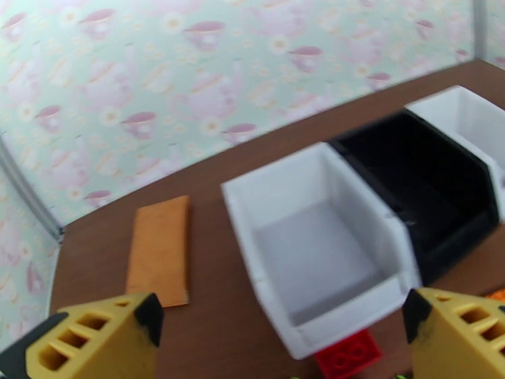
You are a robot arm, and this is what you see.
To get the white bin at (328, 253) over to the orange card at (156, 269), would it have to go right or left in the image?
left
Horizontal position check: is the orange card right or left of the red lego at (347, 357) in the image?
left
The white bin at (328, 253) is the goal: which vertical direction on screen gets the red lego at (347, 357) there?
up
Moving the orange card toward the red lego at (347, 357): up or down, as seen in the picture?
down
What depth direction, closer to the camera or farther from it, takes the orange card to the red lego at (347, 357)?
closer
If the red lego at (347, 357) were pushed to the white bin at (328, 253), would it move closer to the viewer or farther from the viewer?
farther
